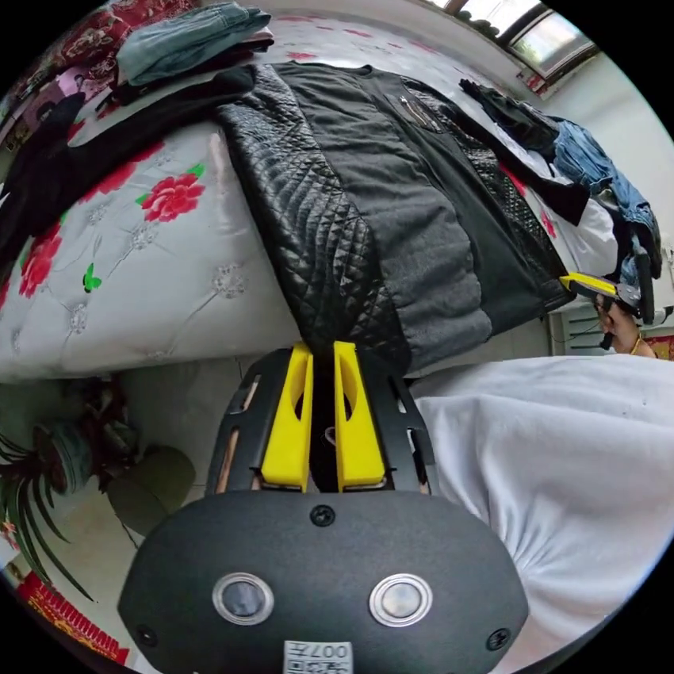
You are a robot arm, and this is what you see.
Measured from the camera, the closer of the surface at <461, 177> and the surface at <184, 218> is the surface at <184, 218>.
The 3D distance between the surface at <220, 206> and the surface at <184, 218> comes to 4.1cm.
The surface at <379, 154> sits 23.5cm from the camera.
